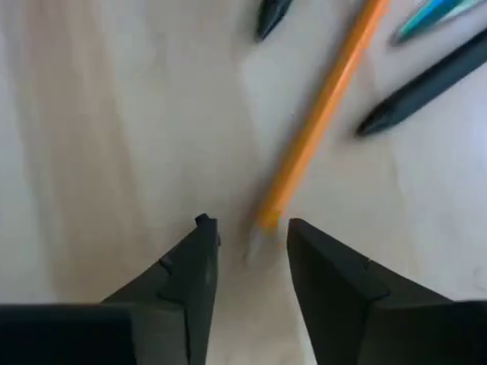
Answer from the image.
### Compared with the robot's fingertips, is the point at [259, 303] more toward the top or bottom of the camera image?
bottom

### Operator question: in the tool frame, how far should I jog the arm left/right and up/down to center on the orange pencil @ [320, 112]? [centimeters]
2.1 cm right, 3.8 cm up

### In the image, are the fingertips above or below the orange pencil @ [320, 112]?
below

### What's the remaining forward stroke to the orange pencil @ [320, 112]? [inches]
approximately 0.8 in

